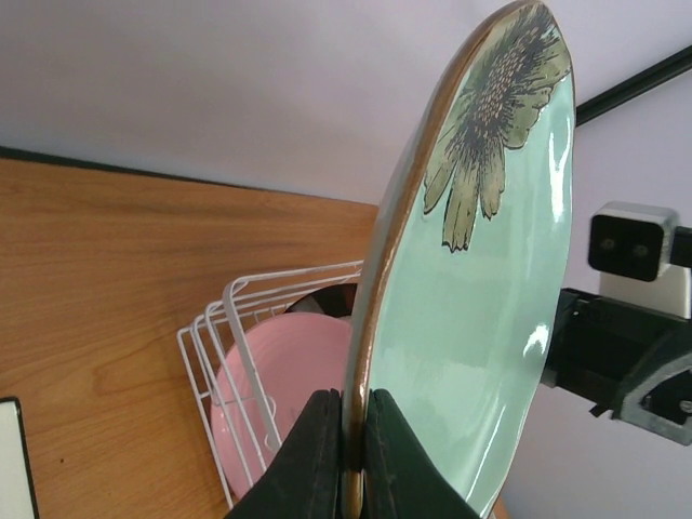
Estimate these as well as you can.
**Question:** The point at column 628, row 378 or the point at column 91, row 64, farther from camera?
(1) the point at column 628, row 378
(2) the point at column 91, row 64
**Answer:** (2)

**Question:** Based on this photo, what's the distance between the point at column 37, row 237 and the point at column 91, row 64?
(1) 146 mm
(2) 82 mm
(3) 460 mm
(4) 259 mm
**Answer:** (1)

**Question:** Does the point at column 37, row 64 lie farther from the camera than the point at column 64, row 216?
(1) Yes
(2) No
**Answer:** (2)

